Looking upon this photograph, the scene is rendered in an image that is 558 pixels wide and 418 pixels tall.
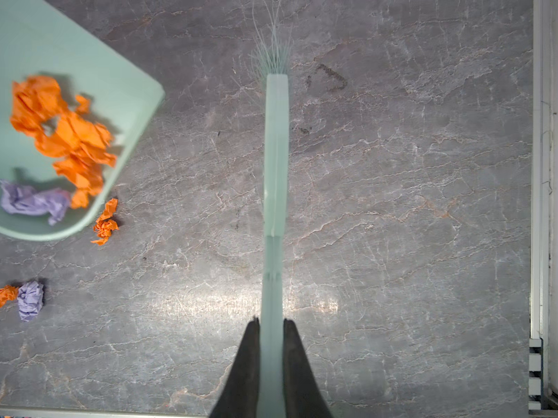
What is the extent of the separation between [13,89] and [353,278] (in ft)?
1.13

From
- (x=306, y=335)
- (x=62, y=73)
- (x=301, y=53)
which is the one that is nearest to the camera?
(x=62, y=73)

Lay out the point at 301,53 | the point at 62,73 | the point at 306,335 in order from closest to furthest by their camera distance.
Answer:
the point at 62,73 < the point at 301,53 < the point at 306,335

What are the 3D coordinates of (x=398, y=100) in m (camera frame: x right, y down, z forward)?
(0.143, -0.122, 0.285)

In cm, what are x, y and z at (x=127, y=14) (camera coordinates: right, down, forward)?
(-19.8, -23.9, 29.0)

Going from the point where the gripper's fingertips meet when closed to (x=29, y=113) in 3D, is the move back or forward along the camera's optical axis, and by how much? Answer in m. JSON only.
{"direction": "forward", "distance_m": 0.044}

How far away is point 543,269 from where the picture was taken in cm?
29.2

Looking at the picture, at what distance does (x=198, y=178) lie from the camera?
30.1 centimetres

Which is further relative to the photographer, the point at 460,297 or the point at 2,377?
the point at 2,377

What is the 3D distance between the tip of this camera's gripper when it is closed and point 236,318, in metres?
0.24

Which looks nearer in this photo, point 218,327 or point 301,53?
point 301,53

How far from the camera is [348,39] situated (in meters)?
0.28

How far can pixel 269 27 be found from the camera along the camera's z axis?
285 millimetres

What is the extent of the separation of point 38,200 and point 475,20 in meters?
0.46

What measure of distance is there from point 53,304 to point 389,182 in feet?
1.58

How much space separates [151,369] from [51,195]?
0.27 m

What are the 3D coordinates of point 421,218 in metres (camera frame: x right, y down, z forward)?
(0.172, 0.010, 0.294)

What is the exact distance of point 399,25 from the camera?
0.916 ft

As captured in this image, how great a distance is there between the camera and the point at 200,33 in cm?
28.8

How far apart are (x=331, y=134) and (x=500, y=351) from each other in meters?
0.32

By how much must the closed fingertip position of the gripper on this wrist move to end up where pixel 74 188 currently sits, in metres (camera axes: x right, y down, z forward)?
(-0.148, -0.062, 0.073)

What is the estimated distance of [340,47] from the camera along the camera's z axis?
283mm

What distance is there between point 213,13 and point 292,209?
0.828ft

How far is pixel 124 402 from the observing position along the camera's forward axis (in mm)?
328

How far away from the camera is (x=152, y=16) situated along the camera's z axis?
28.9cm

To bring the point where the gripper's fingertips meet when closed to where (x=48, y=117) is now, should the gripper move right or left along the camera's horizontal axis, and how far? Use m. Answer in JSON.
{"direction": "left", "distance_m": 0.146}
